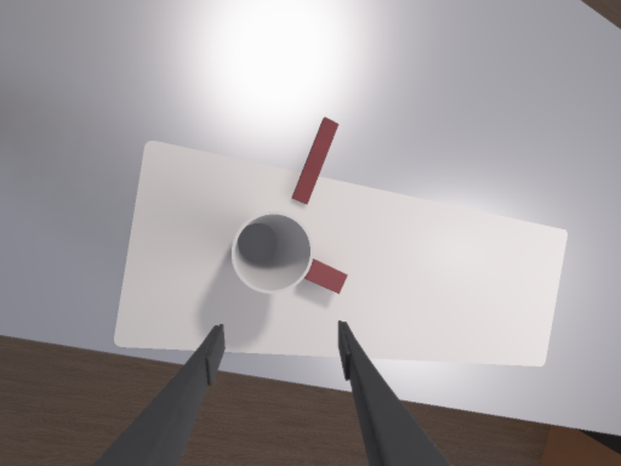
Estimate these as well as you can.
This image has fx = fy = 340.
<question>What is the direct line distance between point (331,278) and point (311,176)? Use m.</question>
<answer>0.132</answer>
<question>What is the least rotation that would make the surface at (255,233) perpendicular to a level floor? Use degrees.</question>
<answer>90</answer>
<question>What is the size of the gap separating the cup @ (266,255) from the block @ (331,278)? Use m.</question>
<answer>0.035</answer>
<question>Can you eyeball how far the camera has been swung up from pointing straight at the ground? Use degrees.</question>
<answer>17</answer>
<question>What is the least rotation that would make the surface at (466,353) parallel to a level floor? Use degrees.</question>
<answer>0</answer>
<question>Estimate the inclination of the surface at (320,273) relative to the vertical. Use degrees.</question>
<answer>90</answer>
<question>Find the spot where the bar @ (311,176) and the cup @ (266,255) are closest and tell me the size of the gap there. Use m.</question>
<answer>0.043</answer>
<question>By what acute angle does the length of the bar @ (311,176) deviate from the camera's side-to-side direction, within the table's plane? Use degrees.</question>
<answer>68</answer>
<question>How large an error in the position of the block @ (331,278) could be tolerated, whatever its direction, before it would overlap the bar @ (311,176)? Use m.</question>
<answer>0.067</answer>
